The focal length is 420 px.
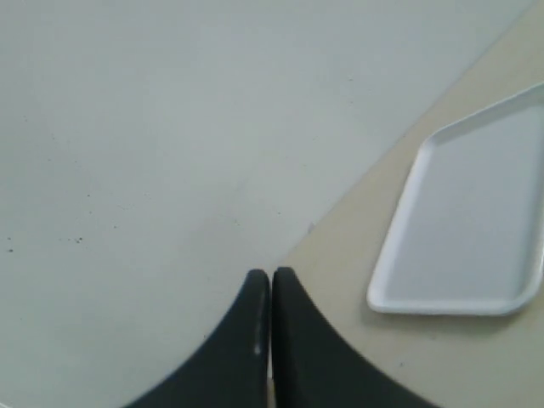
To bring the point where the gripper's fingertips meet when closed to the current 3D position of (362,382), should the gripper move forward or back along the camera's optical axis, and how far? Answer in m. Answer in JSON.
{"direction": "back", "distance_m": 0.054}

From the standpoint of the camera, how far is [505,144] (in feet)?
1.45

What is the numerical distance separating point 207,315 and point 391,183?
1.474ft

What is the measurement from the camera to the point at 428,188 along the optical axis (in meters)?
0.51

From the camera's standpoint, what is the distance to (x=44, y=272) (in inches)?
27.85

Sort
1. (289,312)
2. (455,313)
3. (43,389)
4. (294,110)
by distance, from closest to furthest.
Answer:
(289,312), (455,313), (294,110), (43,389)

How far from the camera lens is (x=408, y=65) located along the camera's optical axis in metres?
0.60

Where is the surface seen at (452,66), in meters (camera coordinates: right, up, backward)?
(0.257, 0.168, -0.597)

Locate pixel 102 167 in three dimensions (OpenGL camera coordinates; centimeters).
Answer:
(-25.7, 2.7, -64.5)

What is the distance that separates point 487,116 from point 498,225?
16.6 centimetres

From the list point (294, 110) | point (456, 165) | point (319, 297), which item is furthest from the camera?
point (294, 110)

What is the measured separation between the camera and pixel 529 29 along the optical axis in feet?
1.78

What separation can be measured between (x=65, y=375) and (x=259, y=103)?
0.55 m

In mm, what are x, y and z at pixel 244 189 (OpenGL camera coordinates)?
(-44, -7, -697)

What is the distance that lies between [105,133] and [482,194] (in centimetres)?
51.7

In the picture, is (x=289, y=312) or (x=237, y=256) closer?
(x=289, y=312)

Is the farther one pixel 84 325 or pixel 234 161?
pixel 84 325

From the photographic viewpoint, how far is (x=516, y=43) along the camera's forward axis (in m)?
0.55

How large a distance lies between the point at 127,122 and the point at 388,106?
0.39 metres

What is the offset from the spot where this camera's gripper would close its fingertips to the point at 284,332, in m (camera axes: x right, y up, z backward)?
(0.003, 0.003, 0.036)

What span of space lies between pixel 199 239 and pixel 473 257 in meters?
0.48

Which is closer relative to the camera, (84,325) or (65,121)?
(65,121)

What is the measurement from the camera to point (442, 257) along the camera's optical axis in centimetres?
41.5

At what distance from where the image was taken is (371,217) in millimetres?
584

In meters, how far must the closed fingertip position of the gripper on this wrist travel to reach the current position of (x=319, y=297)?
0.47

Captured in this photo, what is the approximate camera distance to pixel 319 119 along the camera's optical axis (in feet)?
2.10

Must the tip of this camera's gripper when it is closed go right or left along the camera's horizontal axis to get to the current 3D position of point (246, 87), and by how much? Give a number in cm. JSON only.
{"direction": "left", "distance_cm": 3.4}
